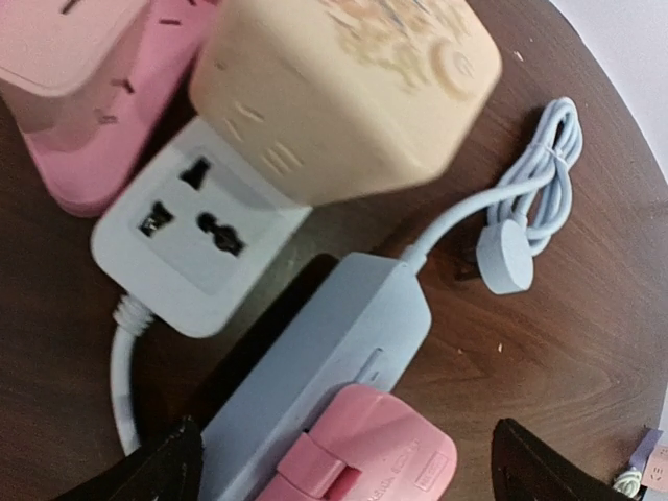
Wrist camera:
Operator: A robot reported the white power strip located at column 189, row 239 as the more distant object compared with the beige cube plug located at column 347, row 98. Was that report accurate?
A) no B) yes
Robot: B) yes
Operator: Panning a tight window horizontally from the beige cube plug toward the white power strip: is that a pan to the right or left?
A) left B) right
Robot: A) left
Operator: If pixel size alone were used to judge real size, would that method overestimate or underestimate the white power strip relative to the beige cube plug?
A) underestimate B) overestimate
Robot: A) underestimate
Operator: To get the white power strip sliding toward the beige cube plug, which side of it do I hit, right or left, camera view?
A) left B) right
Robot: A) left
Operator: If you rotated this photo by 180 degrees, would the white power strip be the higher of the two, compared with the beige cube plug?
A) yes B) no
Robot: A) yes
